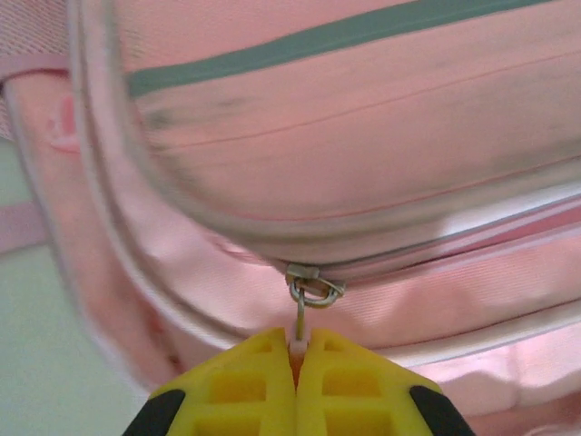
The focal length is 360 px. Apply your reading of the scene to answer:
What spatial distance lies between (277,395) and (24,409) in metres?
0.187

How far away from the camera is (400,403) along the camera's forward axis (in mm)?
59

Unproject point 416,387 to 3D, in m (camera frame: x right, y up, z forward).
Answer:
(0.022, -0.031, 0.063)

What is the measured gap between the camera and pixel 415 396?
61 mm

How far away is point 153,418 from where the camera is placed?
2.20 inches

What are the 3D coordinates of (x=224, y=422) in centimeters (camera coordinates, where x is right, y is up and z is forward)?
(-1.1, -3.5, 5.9)

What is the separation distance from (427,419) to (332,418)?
0.048 ft

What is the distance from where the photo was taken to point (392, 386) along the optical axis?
0.210 ft

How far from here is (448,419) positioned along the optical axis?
0.180 ft

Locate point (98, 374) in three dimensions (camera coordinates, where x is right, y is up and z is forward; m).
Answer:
(-0.101, -0.083, 0.184)

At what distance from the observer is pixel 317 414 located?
5.7 centimetres

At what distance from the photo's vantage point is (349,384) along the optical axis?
0.072 m

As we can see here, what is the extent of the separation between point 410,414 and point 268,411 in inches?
0.90

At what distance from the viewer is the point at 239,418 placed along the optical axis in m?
0.059

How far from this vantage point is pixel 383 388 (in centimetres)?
6.4
